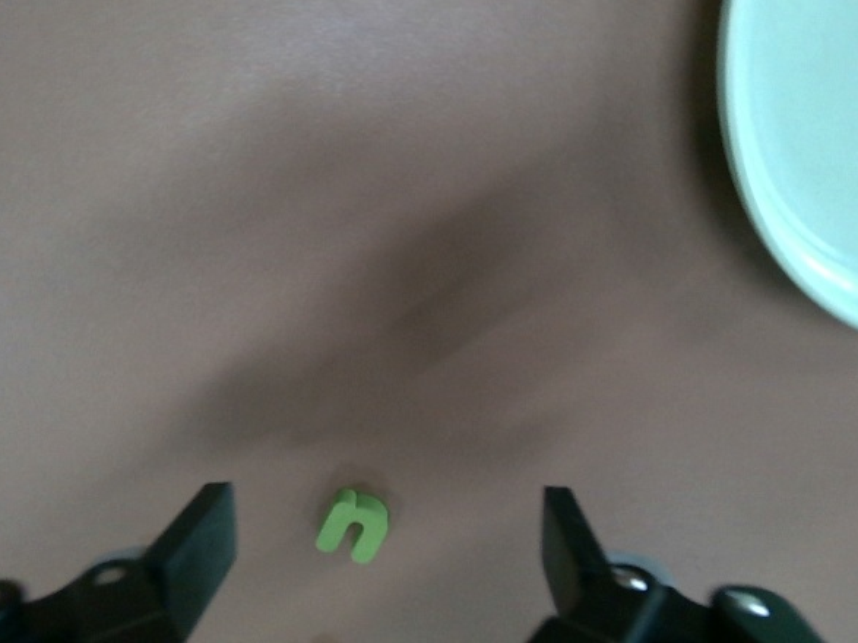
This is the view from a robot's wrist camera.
Input: The gripper needs to line up with the blue plate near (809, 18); what side-to-side move does that take?
[A] right 13 centimeters [B] left 13 centimeters
Output: [A]
Input: Suppose you drive the end effector forward by 5 centimeters. Would you still come up short of the blue plate?
[A] No [B] Yes
Output: [A]
